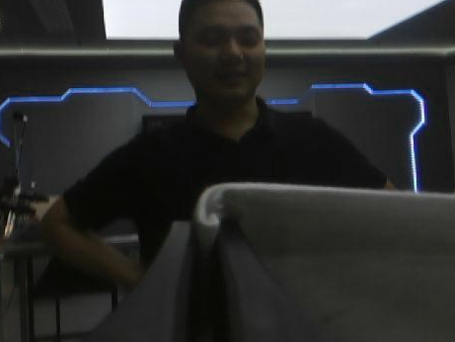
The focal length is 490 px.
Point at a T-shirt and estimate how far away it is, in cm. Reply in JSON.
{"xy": [150, 181], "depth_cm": 83.1}
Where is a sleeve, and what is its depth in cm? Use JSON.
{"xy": [351, 170], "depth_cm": 89.0}
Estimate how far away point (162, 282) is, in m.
0.087
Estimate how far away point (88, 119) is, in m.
4.134
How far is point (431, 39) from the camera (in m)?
4.296
